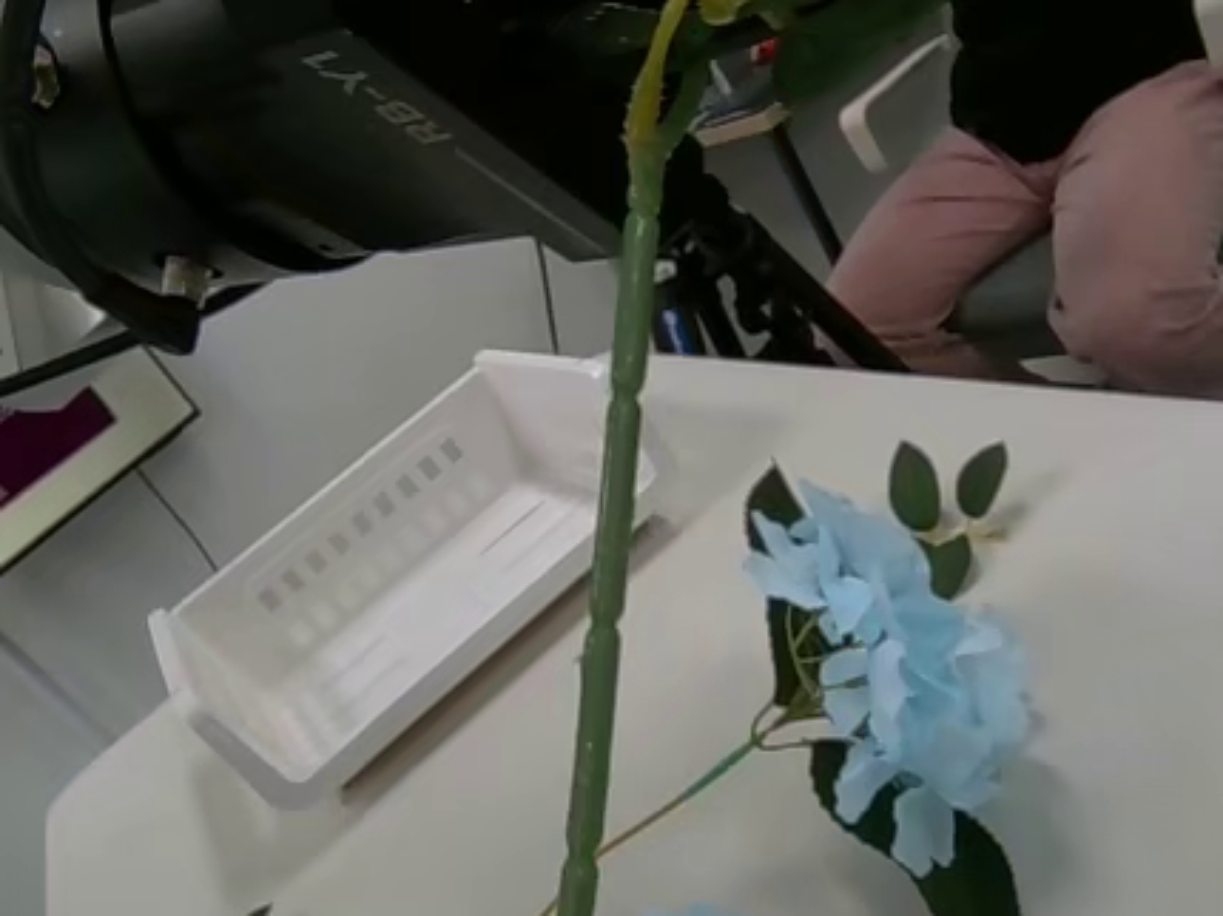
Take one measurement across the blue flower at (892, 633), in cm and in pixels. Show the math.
Physical span ≈ 13.1 cm
Endpoints: (846, 502), (956, 811)
Apparent span = √((956 − 846)² + (811 − 502)²) = 328 px
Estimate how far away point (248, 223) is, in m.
0.239
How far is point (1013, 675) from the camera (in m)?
0.409
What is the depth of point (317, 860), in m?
0.712
